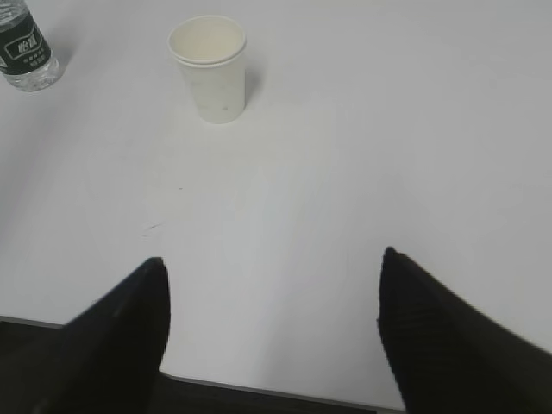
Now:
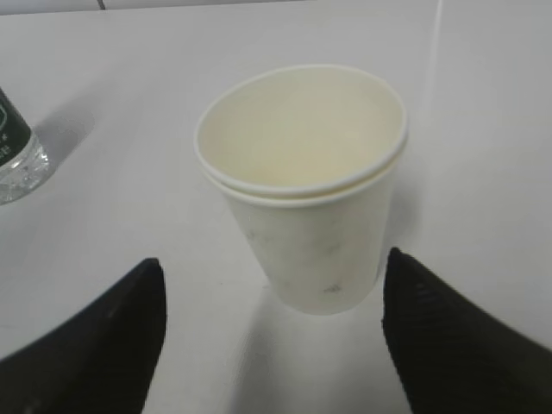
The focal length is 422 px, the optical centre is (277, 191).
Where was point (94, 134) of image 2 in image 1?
[79, 49]
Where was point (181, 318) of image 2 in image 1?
[161, 129]
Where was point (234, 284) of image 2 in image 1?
[182, 115]
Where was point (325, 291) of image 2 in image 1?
[222, 109]
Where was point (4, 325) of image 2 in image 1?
[72, 140]
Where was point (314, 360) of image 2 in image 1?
[219, 136]
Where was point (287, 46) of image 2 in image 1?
out of view
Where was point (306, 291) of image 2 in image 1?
[214, 109]
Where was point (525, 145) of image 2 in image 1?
[311, 52]
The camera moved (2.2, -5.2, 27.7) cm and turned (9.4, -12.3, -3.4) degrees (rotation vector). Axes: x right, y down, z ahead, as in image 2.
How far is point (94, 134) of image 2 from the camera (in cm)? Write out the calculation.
Match in image 1: (79, 49)
Lens distortion: small
Without the rotation = (79, 49) rotated by (-9.4, 12.3, 3.4) degrees = (192, 122)
Shift in x = 192 - 94 = 98 px
Pixels from centre = 192 - 277 = -85 px
Depth = (focal length * move right - pixels from centre * move ahead) / shift = (422 * 2.2 - (-85) * 27.7) / 98 = (928.4 - (-2354.5)) / 98 = 3282.9 / 98 = 33.5 cm
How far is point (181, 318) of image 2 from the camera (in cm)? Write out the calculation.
Match in image 1: (161, 129)
Lens distortion: small
Without the rotation = (161, 129) rotated by (-9.4, 12.3, 3.4) degrees = (257, 196)
Shift in y = 196 - 318 = -122 px
Pixels from centre = 196 - 191 = 5 px
Depth = (focal length * move down - pixels from centre * move ahead) / shift = (422 * (-5.2) - 5 * 27.7) / (-122) = (-2194.4 - 138.5) / (-122) = -2332.9 / (-122) = 19.1 cm
